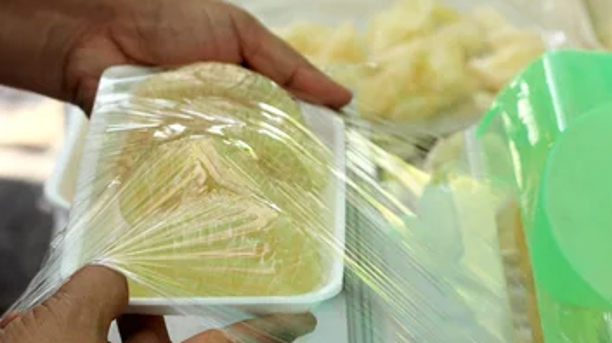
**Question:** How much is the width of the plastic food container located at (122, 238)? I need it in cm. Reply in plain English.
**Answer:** The real width of the plastic food container located at (122, 238) is roughly 14.6 centimetres.

